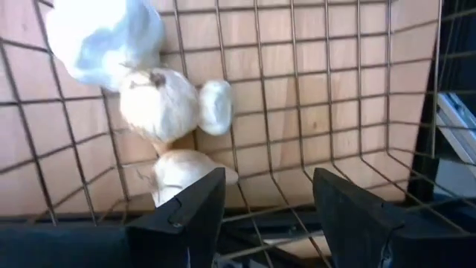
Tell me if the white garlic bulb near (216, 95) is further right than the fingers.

No

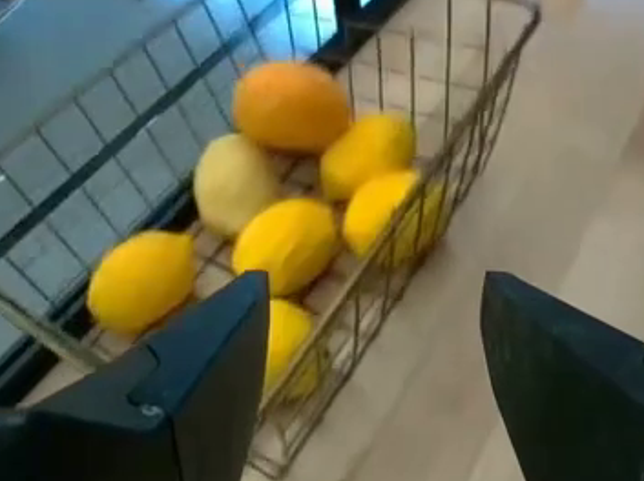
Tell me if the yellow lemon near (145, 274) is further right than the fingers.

No

